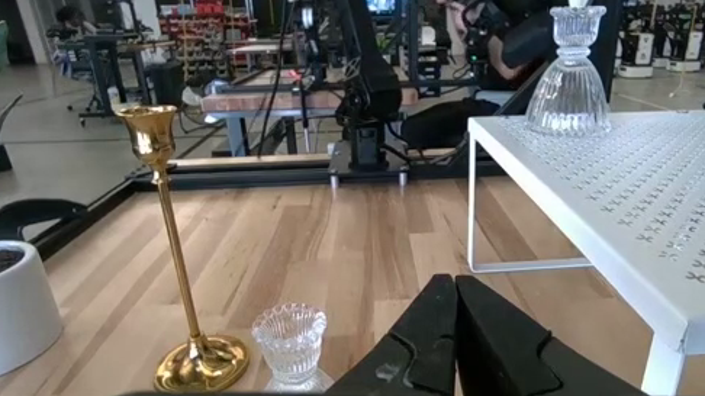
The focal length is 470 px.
Where is the tall gold holder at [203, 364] relative to my fingertips, in my own frame in cm? Reply in plain English.
Answer:
16.3 centimeters left, 15.8 centimeters down and 18.9 centimeters forward, relative to the hand.
